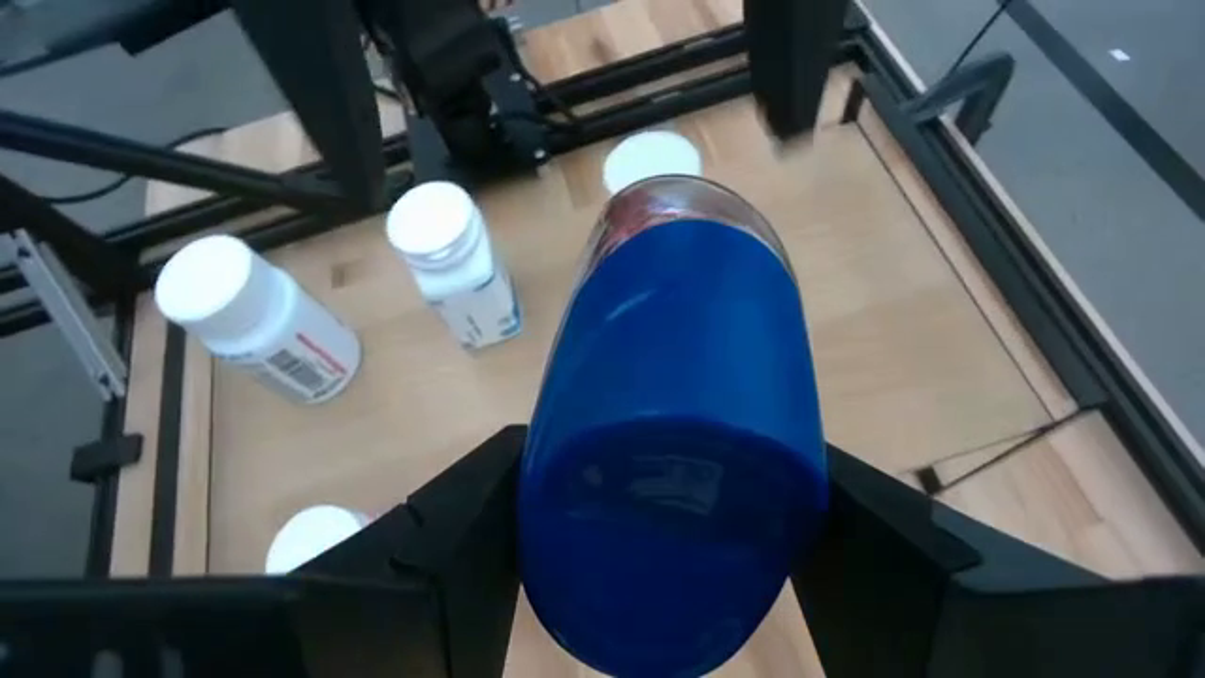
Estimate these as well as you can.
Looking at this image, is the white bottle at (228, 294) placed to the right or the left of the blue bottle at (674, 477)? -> left
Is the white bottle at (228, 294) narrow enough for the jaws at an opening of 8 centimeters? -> yes
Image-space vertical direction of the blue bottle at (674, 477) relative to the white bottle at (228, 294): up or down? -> down
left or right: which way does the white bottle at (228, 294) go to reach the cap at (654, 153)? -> right
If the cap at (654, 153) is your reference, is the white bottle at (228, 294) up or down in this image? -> down
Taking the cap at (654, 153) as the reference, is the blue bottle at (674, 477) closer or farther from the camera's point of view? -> closer
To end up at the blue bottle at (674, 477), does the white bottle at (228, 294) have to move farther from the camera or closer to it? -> closer
